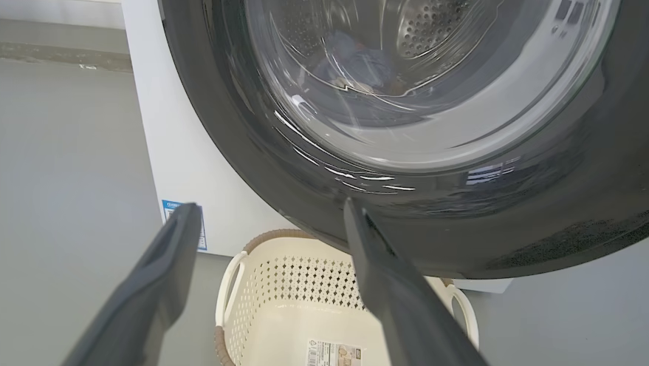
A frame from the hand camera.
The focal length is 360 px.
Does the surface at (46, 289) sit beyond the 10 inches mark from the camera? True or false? True
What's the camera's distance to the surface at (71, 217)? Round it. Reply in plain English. By my estimate, the surface at (71, 217) is 26 inches from the camera.
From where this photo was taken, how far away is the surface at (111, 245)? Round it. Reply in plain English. The camera is separated from the surface at (111, 245) by 24 inches.
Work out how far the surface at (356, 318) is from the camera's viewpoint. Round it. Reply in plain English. The estimated depth of the surface at (356, 318) from the camera is 23 inches.
